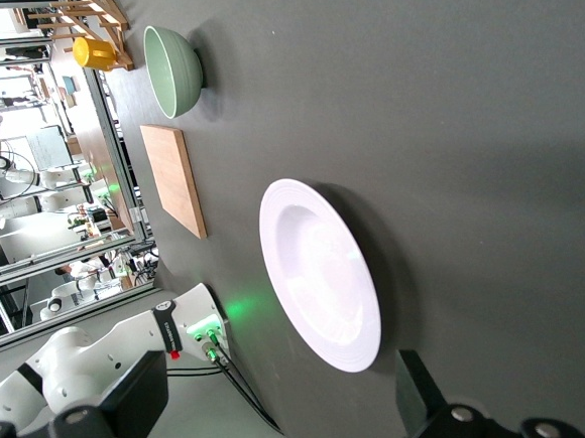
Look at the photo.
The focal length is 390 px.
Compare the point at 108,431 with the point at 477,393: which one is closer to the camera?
point at 108,431
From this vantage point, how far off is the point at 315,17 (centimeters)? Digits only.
34.1
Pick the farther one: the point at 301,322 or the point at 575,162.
point at 301,322
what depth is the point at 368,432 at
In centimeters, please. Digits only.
49.1
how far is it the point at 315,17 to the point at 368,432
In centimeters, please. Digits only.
48.1
